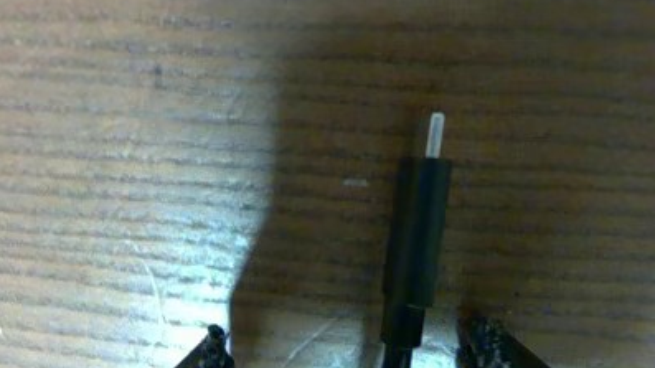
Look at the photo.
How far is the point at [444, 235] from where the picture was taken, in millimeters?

91 millimeters

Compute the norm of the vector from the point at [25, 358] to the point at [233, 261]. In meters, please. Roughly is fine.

0.05 meters

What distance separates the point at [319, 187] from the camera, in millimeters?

93 millimeters

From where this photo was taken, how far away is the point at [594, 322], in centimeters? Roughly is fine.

9 centimeters

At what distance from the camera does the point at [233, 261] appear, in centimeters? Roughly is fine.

10 centimeters

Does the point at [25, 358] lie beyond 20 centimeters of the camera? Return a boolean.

false

